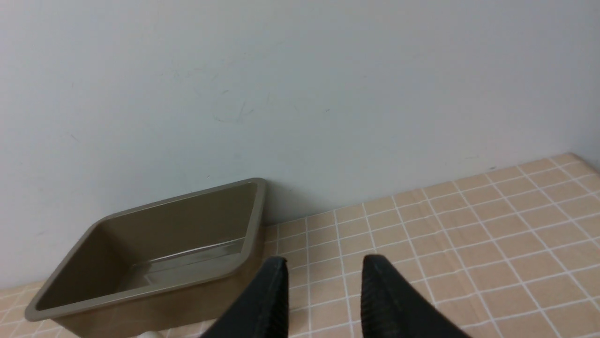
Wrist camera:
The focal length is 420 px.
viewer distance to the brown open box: 69.3 cm
